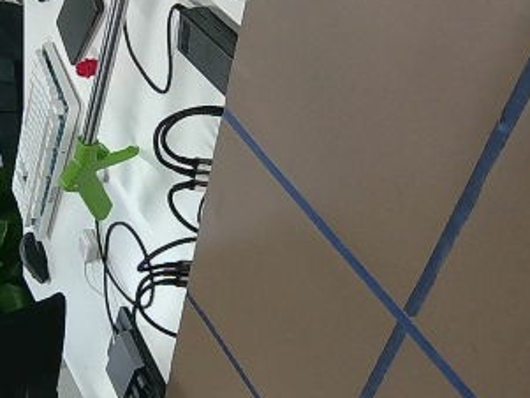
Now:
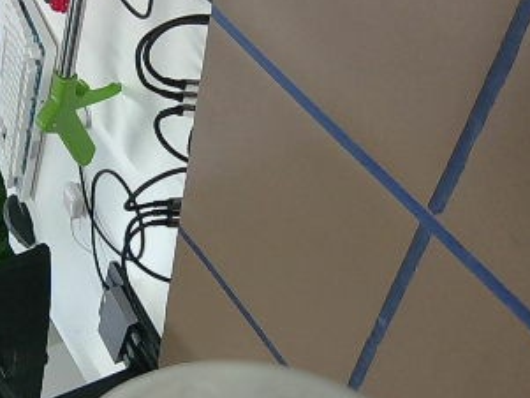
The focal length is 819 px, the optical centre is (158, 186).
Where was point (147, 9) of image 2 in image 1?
[165, 86]
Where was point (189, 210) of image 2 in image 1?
[197, 281]
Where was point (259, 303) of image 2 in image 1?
[257, 370]
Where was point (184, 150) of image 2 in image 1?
[193, 221]
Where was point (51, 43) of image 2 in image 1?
[75, 101]
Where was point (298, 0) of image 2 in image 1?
[299, 118]
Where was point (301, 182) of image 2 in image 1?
[297, 271]
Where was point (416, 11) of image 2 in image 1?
[397, 146]
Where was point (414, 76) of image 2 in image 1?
[395, 199]
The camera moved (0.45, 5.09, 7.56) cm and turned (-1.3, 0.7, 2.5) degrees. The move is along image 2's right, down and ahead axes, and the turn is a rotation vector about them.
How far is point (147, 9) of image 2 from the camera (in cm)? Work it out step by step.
Match in image 1: (165, 86)
Lens distortion: small
Without the rotation = (165, 86) rotated by (1.3, -0.7, -2.5) degrees = (150, 67)
Parallax in y = 67 − 9 = 58 px
Pixels from centre = 67 − 186 = -119 px
Depth = (focal length × move down − pixels from centre × move ahead) ÷ parallax = (819 × 5.09 − (-119) × 7.56) ÷ 58 = (4168.71 − (-899.64)) ÷ 58 = 5068.35 ÷ 58 = 87.4 cm
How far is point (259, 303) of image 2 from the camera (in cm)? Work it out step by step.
Match in image 1: (257, 370)
Lens distortion: small
Without the rotation = (257, 370) rotated by (1.3, -0.7, -2.5) degrees = (254, 346)
Parallax in y = 346 − 303 = 43 px
Pixels from centre = 346 − 186 = 160 px
Depth = (focal length × move down − pixels from centre × move ahead) ÷ parallax = (819 × 5.09 − 160 × 7.56) ÷ 43 = (4168.71 − 1209.6) ÷ 43 = 2959.11 ÷ 43 = 68.8 cm
